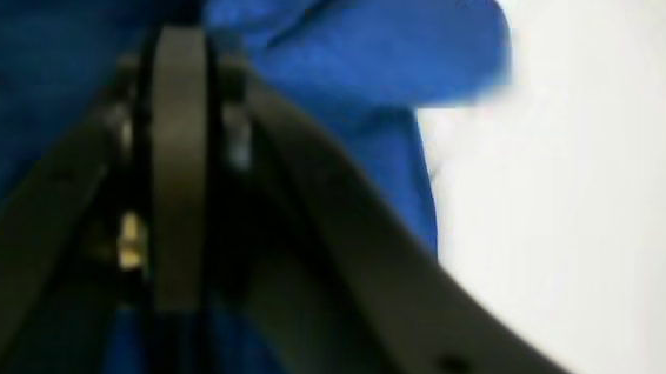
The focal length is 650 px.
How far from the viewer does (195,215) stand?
0.10 meters

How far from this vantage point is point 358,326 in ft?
0.22

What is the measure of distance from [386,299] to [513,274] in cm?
22.4

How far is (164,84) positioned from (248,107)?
0.01m

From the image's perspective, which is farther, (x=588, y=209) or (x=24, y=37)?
(x=588, y=209)

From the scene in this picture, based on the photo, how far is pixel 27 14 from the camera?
0.18 meters

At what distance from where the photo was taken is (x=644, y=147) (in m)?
0.31

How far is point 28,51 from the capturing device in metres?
0.18

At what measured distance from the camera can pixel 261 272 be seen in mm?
92

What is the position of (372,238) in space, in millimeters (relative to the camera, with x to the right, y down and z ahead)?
(4, 6, 76)

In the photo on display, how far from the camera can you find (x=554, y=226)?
29.0 centimetres

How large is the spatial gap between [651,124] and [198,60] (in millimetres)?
258

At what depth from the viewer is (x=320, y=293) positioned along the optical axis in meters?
0.07

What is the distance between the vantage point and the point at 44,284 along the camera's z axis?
0.06 metres

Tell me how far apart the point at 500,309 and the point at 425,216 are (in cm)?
5.7

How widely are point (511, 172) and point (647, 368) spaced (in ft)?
0.34

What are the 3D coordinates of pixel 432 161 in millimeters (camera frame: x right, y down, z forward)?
(37, -11, 267)

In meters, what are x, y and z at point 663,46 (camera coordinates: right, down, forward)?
(0.140, -0.063, 0.312)

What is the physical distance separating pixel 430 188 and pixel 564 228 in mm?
71
